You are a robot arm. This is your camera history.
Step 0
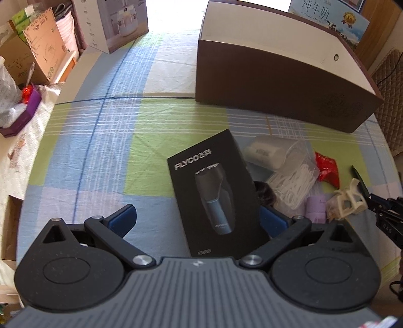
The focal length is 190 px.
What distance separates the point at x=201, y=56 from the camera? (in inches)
9 in
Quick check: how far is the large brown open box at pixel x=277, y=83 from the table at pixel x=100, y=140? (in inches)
11 in
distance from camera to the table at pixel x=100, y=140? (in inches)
10 in
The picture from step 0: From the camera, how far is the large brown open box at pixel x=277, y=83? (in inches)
9 in
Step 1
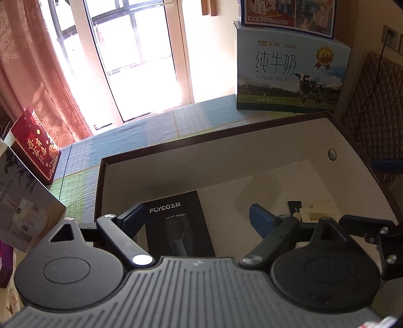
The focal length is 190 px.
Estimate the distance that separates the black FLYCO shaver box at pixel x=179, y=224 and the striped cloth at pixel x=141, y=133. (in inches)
11 in
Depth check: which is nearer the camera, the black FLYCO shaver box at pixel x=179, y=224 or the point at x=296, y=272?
the point at x=296, y=272
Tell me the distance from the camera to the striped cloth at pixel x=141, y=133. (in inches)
17 in
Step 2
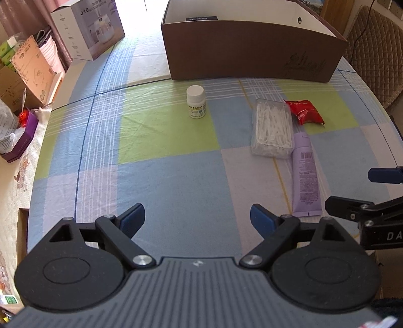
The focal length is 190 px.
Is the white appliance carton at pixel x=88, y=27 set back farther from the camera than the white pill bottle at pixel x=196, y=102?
yes
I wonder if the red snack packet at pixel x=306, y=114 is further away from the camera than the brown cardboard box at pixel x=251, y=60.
no
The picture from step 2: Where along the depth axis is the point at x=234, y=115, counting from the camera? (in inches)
11 in
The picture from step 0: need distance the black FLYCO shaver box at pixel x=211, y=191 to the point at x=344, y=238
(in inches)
5 in
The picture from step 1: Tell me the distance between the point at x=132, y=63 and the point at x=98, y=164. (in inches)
50 in
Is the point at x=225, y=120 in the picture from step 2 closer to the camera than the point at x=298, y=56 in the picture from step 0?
yes
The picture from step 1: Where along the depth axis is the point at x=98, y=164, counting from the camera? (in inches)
15 in
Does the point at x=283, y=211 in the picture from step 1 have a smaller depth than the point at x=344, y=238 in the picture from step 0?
no
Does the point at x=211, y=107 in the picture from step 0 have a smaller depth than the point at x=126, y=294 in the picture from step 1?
no
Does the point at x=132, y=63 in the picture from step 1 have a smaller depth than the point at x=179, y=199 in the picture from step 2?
no
